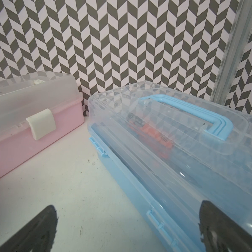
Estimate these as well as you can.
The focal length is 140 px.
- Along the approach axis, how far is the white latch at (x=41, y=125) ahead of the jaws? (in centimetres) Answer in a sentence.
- Ignoring sideways offset, the white latch at (x=41, y=125) is ahead of the fingertips along the gripper's axis by 22 cm.
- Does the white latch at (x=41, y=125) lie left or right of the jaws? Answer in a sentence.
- From the hand's current position, the white latch at (x=41, y=125) is to the left.
